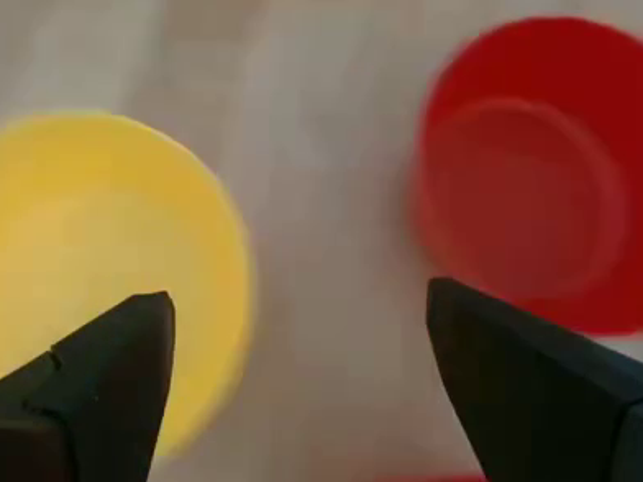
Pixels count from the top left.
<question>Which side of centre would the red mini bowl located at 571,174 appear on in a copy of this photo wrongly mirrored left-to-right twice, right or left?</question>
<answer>right</answer>
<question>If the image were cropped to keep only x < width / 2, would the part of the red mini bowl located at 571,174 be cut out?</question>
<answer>yes</answer>
